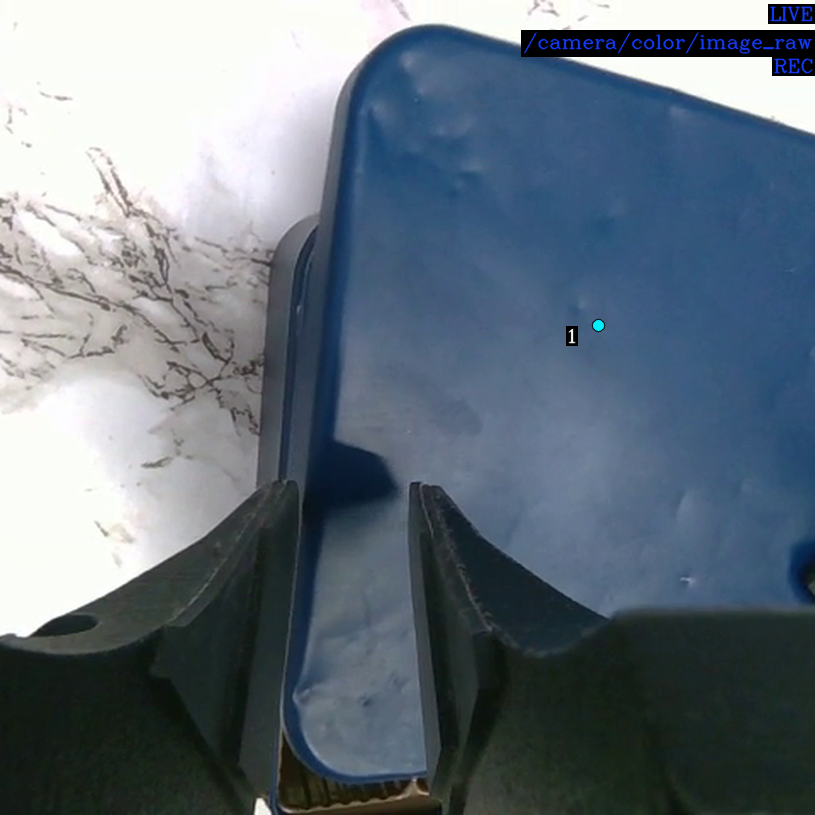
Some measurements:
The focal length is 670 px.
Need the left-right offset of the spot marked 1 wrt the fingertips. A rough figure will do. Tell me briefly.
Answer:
It's 59mm right.
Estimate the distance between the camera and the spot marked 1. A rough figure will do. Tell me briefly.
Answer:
162mm or so.
